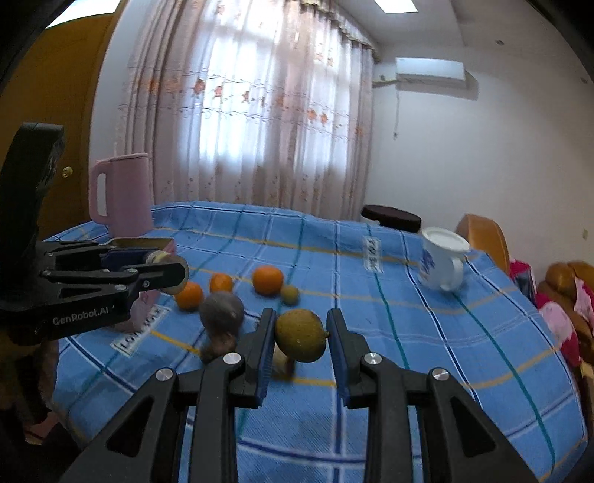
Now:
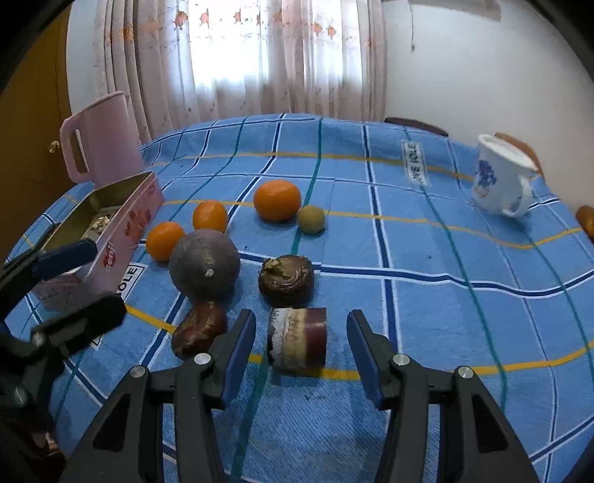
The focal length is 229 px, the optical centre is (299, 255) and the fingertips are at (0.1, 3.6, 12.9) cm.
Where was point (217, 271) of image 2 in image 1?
[237, 316]
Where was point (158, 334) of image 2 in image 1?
[185, 353]
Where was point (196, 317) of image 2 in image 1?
[214, 345]
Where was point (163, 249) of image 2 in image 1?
[188, 299]
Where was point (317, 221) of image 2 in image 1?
[293, 297]
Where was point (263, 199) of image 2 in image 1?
[259, 278]
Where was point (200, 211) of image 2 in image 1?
[215, 279]
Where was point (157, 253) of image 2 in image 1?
[183, 302]
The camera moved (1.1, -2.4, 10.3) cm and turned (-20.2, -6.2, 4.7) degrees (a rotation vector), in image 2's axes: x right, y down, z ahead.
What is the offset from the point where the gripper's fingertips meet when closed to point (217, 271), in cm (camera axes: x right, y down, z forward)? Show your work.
Match in image 1: (237, 316)
Lens distortion: small
Without the rotation = (237, 316) rotated by (20.2, 6.2, -4.7) degrees = (266, 237)
Shift in x = 266 − 217 = 49 px
Pixels from centre = 266 − 299 = -33 px
Depth = (focal length × move right − pixels from centre × move ahead) ÷ shift = (229 × 1.1 − (-33) × 10.3) ÷ 49 = (251.9 − (-339.9)) ÷ 49 = 591.8 ÷ 49 = 12.1 cm
Right of the camera ≈ -4.5 cm
Down from the camera ≈ 0.9 cm
Offset = (right, down, depth) − fingertips = (-4.5, 0.9, 12.1) − (0.1, 3.6, 12.9) = (-4.6, -2.7, -0.8) cm
Between the fingers? no
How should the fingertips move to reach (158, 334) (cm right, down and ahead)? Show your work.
Match in image 1: (185, 353)
Lens distortion: too large to triangulate
Depth ≈ 13.3 cm
Right of the camera ≈ -10.0 cm
Down from the camera ≈ 5.6 cm
Offset = (right, down, depth) − fingertips = (-10.0, 5.6, 13.3) − (0.1, 3.6, 12.9) = (-10.1, 2.0, 0.4) cm
Between the fingers? no
